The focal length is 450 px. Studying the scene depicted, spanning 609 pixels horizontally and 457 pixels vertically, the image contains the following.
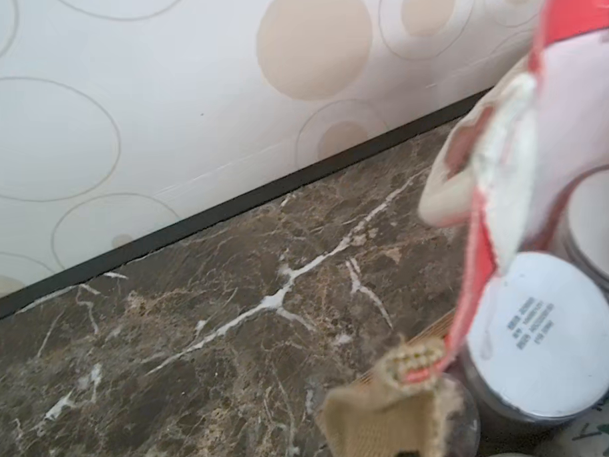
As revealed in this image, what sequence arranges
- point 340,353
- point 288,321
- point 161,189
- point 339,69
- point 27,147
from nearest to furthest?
point 340,353, point 288,321, point 27,147, point 339,69, point 161,189

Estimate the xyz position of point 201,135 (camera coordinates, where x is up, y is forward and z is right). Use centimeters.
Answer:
(7.7, 43.2, -8.2)

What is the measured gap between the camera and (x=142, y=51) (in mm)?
370

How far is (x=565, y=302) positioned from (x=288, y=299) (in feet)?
0.736

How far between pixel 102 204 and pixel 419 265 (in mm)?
280

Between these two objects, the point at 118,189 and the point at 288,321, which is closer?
the point at 288,321

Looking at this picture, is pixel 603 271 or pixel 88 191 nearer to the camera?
pixel 603 271

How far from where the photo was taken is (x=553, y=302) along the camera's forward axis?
0.712 ft

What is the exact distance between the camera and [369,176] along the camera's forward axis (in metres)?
0.430

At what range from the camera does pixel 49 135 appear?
0.396 m

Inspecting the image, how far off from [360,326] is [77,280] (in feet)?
0.827

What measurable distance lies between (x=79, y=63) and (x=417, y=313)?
0.294 m

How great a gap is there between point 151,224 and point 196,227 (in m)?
0.045

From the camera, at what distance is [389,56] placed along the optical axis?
42.9cm

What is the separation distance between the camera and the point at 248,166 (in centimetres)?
46.6

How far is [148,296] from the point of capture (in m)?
0.417

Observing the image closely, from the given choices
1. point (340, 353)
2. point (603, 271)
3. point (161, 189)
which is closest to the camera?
point (603, 271)

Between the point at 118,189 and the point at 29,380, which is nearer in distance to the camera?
the point at 29,380

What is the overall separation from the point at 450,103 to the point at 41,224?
399 mm

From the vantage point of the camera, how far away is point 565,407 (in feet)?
0.636

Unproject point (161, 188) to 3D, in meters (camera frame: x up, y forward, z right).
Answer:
(0.035, 0.457, -0.120)

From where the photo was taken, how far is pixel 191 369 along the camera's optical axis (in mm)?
372

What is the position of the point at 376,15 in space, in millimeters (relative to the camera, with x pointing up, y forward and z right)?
(178, 395, 66)
